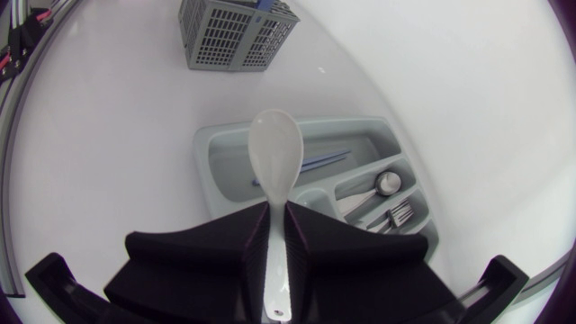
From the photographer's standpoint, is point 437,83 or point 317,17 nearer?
point 437,83

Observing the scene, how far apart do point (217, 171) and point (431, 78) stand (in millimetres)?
644

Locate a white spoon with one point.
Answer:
(275, 148)

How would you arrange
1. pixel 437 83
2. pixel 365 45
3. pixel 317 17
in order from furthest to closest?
pixel 317 17, pixel 365 45, pixel 437 83

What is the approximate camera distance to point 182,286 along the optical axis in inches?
1.41

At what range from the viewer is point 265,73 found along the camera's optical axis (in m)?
0.355

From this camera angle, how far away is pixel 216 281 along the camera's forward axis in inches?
1.54

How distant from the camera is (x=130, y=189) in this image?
0.159m

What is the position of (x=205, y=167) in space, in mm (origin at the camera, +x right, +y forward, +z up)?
(-68, 178, -15)

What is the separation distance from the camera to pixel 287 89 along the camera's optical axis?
0.359m

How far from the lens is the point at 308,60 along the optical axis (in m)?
0.470

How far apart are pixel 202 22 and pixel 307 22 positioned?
2.012ft

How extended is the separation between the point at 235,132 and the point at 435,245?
0.387 m

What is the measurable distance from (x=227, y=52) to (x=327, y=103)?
0.722 ft

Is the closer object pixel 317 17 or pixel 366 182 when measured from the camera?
pixel 366 182

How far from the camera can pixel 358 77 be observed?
58.9cm

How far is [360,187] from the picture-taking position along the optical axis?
0.312 metres

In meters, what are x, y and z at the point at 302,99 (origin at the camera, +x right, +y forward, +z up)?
(0.042, 0.366, 0.096)
